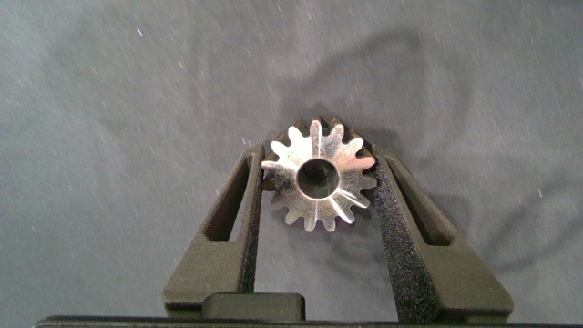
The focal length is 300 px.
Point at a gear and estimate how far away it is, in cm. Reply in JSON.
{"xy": [321, 180], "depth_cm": 12.4}
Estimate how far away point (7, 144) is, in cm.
14.5
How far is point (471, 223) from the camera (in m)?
0.132
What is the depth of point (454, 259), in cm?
7.2
